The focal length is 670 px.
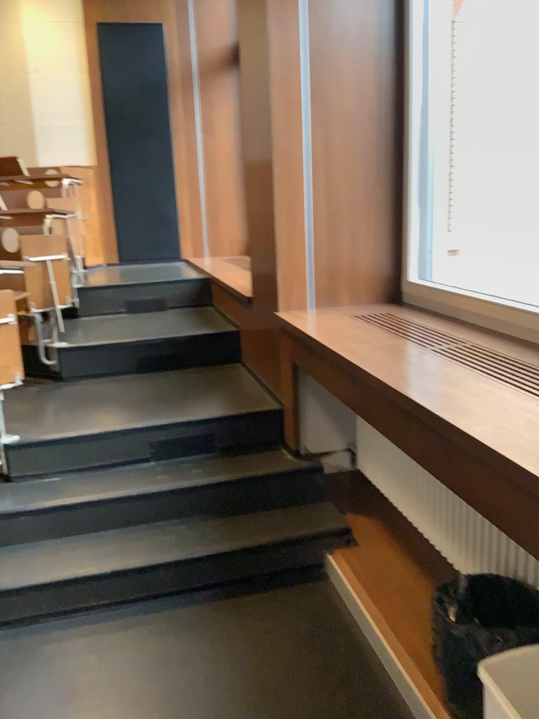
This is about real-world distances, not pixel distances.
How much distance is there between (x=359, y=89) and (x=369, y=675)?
7.75ft

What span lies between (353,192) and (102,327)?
193 centimetres

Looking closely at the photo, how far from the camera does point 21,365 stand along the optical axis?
2994 mm

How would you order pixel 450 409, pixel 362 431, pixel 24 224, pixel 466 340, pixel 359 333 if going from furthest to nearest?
pixel 24 224 > pixel 362 431 > pixel 359 333 > pixel 466 340 > pixel 450 409

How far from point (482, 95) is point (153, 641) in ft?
8.82

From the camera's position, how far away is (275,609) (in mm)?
2506

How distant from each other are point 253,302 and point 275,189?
3.18 ft

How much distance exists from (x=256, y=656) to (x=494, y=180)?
2317 mm

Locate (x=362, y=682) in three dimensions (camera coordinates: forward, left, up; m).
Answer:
(2.13, -0.30, -1.02)

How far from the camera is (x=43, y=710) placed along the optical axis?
6.81 ft

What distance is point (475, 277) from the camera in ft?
10.7

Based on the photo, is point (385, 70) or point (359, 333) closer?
point (359, 333)

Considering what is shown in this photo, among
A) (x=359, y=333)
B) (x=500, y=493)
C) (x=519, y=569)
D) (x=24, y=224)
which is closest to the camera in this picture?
(x=500, y=493)

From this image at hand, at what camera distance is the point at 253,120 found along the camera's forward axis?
3535mm

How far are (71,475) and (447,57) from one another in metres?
2.53

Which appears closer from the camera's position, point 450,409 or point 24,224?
point 450,409

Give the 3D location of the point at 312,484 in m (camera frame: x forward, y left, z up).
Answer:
(3.04, -0.20, -0.56)

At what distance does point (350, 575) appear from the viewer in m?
2.58

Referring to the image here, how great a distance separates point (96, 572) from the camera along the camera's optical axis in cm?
252

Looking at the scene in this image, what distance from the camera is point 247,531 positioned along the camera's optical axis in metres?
2.77

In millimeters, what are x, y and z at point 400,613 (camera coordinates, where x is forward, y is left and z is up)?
(2297, -448, -864)

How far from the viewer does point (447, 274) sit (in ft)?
10.6

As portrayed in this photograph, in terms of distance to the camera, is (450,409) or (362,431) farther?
(362,431)
